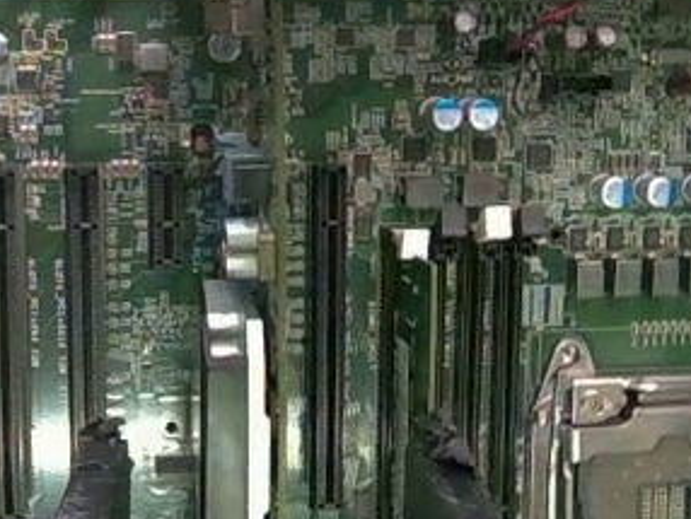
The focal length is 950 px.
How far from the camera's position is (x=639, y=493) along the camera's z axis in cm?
27.8

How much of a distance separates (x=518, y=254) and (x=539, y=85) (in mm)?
45

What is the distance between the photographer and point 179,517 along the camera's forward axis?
25.5cm

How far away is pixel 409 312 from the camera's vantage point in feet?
0.791

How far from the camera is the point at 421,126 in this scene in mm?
250

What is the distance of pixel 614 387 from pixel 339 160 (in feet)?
0.318

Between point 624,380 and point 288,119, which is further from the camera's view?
point 624,380

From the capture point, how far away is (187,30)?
0.764 feet

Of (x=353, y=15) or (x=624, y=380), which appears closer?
(x=353, y=15)

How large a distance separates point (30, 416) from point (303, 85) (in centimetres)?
11.0

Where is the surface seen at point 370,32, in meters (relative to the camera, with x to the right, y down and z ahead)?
(0.006, -0.058, 0.243)

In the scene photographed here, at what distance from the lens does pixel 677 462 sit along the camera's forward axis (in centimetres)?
27.8

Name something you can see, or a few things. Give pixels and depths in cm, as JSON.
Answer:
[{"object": "motherboard", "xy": [129, 136], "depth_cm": 23.5}]

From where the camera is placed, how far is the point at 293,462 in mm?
257

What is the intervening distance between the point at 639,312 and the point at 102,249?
0.144 meters

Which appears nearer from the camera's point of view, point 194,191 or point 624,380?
point 194,191

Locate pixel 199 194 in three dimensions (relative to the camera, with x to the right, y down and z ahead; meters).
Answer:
(-0.037, -0.017, 0.240)

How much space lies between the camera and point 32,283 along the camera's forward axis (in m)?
0.236
